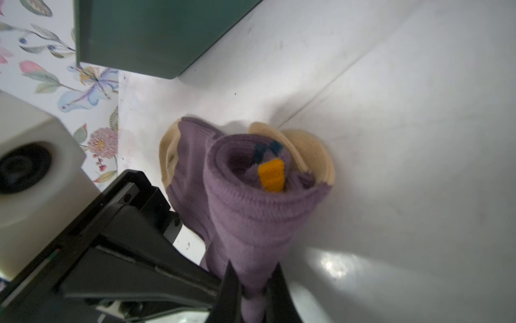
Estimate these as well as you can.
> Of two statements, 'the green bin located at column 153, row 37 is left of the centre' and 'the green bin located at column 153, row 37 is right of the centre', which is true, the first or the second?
the first
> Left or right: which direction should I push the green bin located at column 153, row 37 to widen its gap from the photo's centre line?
left
